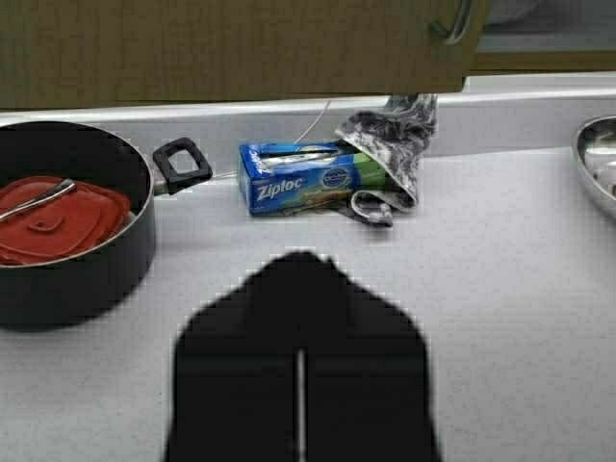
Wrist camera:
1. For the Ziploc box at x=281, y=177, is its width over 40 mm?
yes
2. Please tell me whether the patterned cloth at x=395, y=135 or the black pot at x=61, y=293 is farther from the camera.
the patterned cloth
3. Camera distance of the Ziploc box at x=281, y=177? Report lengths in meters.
about 0.760 m
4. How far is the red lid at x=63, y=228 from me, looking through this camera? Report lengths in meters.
about 0.705 m
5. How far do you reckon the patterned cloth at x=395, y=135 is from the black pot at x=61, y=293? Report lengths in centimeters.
about 44.2 cm
